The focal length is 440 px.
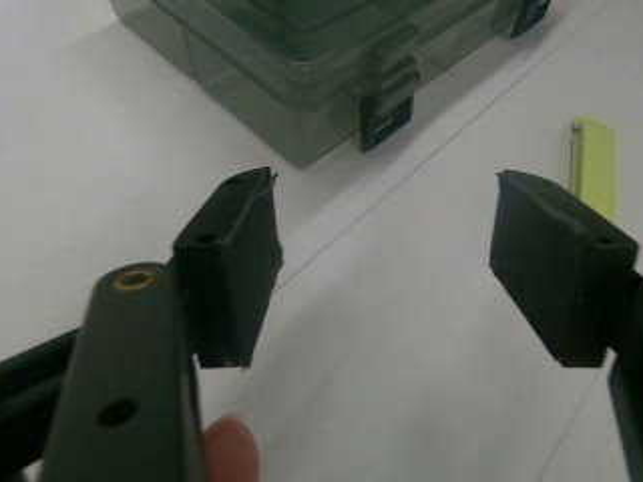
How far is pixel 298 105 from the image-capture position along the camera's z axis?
13.4 centimetres

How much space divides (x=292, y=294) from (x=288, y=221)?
2.8 centimetres

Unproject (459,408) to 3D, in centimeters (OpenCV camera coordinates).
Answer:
(4.0, 4.9, 12.5)

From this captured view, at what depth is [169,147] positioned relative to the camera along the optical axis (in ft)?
0.563

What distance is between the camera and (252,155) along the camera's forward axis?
0.172 meters

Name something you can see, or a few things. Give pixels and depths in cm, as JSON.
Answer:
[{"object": "yellow-green clip", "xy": [595, 159], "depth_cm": 16.3}, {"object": "white tabletop", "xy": [53, 151], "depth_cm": 16.8}, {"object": "smoky green compartment box", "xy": [304, 69], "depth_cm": 12.9}]

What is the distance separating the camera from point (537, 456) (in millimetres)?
118

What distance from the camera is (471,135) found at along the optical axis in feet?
0.599

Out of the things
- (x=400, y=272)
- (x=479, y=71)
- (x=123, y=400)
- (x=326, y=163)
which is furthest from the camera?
(x=479, y=71)

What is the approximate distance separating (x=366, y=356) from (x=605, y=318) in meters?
0.072

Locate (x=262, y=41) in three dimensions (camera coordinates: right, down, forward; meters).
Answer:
(-0.018, -0.062, 0.137)

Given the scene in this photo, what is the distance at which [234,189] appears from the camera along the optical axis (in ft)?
0.335

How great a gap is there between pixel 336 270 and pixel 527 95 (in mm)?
132

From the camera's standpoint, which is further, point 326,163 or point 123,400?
point 326,163

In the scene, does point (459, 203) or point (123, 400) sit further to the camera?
point (459, 203)

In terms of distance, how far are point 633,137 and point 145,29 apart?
0.729ft

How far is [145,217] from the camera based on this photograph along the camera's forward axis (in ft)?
0.507

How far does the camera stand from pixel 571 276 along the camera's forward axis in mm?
73
